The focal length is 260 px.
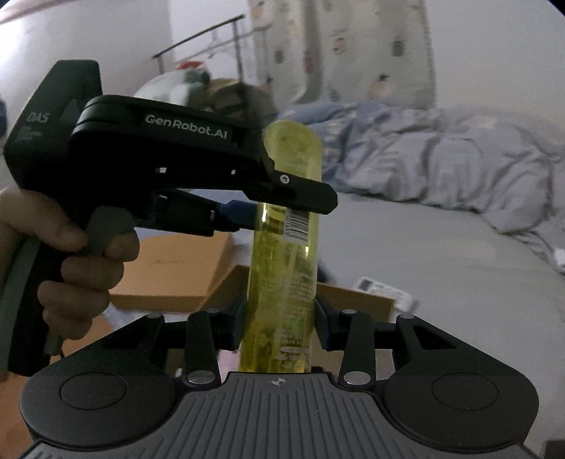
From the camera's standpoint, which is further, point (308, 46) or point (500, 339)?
point (308, 46)

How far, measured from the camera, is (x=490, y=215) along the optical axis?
0.593 meters

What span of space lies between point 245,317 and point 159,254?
560 mm

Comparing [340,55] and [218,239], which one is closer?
[218,239]

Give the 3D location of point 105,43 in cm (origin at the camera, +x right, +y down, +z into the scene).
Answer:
(-122.9, -134.8, 113.9)

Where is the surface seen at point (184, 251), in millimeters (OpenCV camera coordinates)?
(-232, 32, 595)

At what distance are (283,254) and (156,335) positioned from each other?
0.069 metres

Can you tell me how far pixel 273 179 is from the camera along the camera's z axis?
120 millimetres

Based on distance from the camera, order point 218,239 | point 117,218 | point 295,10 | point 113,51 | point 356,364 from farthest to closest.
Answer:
point 113,51 > point 295,10 > point 218,239 > point 117,218 > point 356,364

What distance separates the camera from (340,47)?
999 millimetres

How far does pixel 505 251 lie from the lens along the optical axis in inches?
19.85

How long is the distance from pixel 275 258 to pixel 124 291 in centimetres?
51.8

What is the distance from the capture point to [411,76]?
89.1 cm

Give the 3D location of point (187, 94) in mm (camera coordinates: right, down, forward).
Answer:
(-389, -585, 922)

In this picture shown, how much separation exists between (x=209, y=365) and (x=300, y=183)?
0.092 meters

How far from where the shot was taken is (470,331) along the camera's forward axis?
36.5 cm

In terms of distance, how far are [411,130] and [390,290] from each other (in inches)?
29.41

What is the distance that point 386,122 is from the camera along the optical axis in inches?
37.84

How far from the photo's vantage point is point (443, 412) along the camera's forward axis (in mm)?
39

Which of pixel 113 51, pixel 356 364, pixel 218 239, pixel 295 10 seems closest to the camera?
pixel 356 364

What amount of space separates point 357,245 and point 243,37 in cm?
140.2

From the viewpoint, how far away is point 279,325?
11.5 cm

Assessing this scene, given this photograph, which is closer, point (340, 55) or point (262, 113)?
point (340, 55)
